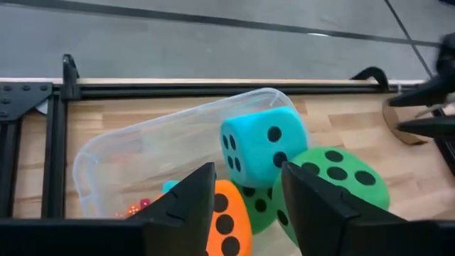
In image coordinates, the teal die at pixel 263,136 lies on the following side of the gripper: right.
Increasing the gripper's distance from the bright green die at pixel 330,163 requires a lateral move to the left.
